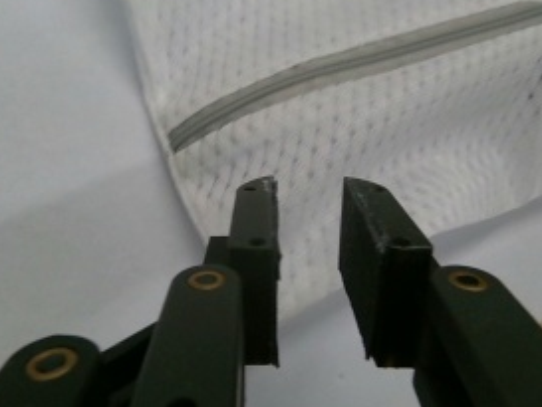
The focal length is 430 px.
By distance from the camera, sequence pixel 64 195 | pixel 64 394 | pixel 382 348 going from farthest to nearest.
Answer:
pixel 64 195
pixel 382 348
pixel 64 394

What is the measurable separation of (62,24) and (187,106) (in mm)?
60

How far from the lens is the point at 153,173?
6.32 inches

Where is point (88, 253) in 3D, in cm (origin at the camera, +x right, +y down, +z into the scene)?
(-6.1, 1.7, 14.1)

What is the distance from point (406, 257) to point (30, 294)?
0.114 metres

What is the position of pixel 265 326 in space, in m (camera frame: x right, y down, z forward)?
(-0.001, 0.023, 0.080)

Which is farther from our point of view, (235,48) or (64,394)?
(235,48)

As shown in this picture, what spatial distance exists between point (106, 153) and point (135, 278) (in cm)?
4.7

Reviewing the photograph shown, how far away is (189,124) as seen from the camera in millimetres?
160

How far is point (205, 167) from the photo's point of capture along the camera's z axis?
156 mm

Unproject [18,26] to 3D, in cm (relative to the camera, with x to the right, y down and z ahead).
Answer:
(-9.5, -6.6, 15.9)

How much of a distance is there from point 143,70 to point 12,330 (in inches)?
4.13

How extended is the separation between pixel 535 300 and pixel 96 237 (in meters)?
0.208

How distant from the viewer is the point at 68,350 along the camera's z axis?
2.37 inches

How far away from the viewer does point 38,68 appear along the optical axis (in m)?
0.156

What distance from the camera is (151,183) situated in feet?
0.521

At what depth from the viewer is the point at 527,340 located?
59 millimetres

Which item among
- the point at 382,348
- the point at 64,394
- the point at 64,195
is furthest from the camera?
the point at 64,195

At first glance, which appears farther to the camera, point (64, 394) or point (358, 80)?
point (358, 80)

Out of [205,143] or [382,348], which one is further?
[205,143]

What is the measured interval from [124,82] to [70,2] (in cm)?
4.0

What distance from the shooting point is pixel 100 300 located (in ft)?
0.452

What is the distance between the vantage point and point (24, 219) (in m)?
0.138
